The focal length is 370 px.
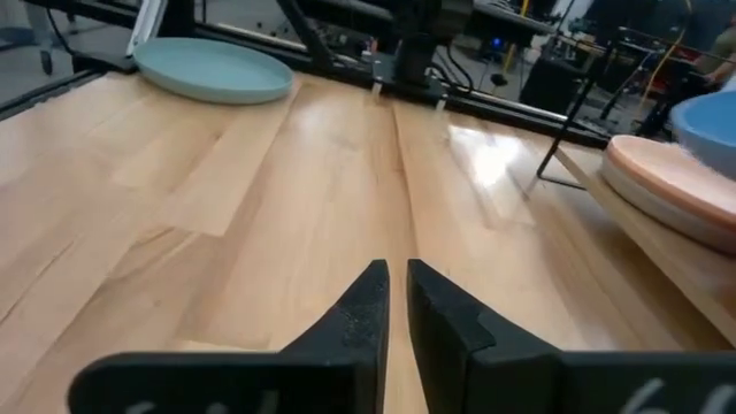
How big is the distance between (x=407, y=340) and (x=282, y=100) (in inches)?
13.55

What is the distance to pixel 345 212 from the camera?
29.9 cm

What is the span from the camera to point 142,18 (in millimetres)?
469

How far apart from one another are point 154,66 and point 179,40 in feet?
0.27

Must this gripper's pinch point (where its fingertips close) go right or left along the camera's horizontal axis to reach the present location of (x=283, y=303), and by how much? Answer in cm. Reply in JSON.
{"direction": "left", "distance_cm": 5.7}

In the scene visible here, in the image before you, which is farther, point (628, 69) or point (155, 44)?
point (628, 69)

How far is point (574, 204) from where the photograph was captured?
0.43m

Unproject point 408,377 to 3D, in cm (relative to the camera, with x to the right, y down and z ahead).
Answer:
(2.2, 8.7, 19.1)

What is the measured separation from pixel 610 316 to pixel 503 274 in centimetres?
8.3

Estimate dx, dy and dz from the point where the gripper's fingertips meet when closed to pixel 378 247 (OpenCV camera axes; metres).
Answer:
(-0.001, 0.010, 0.163)

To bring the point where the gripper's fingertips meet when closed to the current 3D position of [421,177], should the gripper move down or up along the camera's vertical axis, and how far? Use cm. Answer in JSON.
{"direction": "up", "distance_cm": 5.1}

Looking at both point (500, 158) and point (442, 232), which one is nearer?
point (442, 232)

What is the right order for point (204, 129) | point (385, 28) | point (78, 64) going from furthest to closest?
point (385, 28) > point (78, 64) > point (204, 129)

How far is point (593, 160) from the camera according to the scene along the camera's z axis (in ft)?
1.42

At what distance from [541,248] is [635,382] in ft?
1.05

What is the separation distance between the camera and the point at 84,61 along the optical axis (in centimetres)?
38.9

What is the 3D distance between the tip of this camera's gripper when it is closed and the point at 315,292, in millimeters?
123

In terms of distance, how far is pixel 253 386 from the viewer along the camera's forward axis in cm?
3.6

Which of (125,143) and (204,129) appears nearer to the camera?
(125,143)

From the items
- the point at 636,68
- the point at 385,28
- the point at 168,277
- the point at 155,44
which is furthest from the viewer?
the point at 636,68

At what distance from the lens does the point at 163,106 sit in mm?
365

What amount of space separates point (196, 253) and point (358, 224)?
0.12m

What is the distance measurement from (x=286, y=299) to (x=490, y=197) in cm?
25.5

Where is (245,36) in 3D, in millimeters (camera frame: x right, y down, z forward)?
(-188, -269, 578)

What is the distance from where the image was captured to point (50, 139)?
0.903 feet

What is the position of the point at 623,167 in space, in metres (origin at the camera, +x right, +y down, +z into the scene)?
(0.242, -0.039, 0.347)

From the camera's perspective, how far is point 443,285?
0.09 meters
